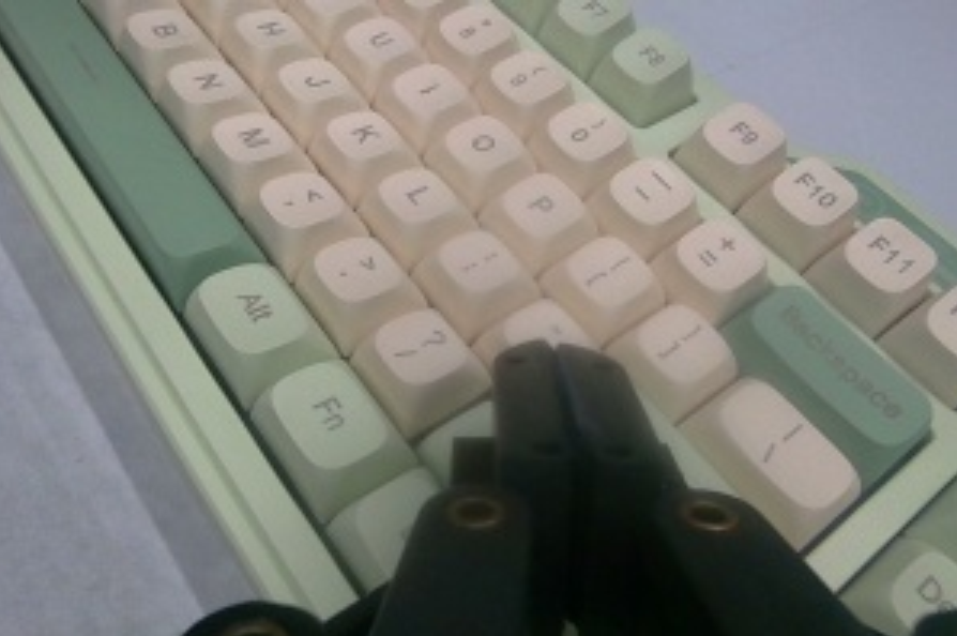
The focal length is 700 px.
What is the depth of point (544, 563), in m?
0.07
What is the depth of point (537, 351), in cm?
9.8
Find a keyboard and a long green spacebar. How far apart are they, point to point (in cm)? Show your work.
Keyboard: pixel (361, 187), depth ≈ 13.1 cm
Long green spacebar: pixel (184, 232), depth ≈ 11.9 cm
Difference in the image plane ≈ 3.0 cm
Depth difference = 13.1 - 11.9 = 1.2 cm
Distance = √(difference in the image plane² + depth difference²) = √(3.0² + 1.2²) = 3.2 cm
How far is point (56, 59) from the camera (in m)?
0.14
